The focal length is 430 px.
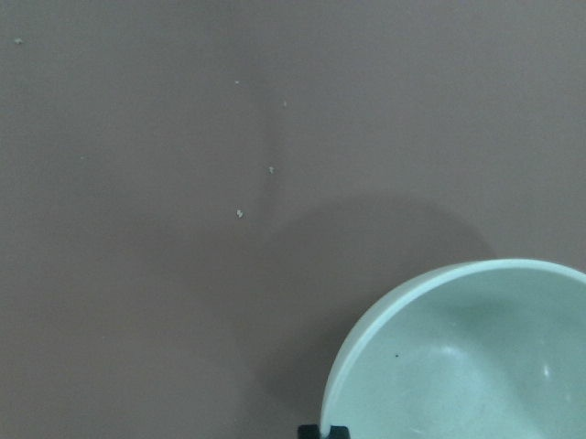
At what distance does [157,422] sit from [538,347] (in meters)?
0.18

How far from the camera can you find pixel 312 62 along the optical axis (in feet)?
0.62

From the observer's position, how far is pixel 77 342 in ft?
0.65

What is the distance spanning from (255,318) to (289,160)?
0.07m

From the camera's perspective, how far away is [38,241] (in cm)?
19.1

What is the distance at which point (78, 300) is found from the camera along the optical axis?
0.19 meters

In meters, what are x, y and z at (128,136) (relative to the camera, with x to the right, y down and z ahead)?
(-0.073, -0.038, 0.188)

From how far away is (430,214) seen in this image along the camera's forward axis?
0.20 metres

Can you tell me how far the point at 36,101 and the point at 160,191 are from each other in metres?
0.07

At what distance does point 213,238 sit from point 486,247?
0.13 metres

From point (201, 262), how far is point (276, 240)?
3.6 centimetres

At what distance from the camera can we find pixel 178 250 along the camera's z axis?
0.19 metres

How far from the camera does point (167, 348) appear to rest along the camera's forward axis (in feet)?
0.65

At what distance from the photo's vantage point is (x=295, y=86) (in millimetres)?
189

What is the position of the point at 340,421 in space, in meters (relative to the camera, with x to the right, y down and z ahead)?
(0.020, 0.087, 0.186)

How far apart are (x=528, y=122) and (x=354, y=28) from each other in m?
0.09

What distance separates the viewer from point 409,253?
200 millimetres

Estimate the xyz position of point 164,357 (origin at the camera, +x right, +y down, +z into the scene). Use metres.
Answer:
(-0.060, 0.063, 0.199)
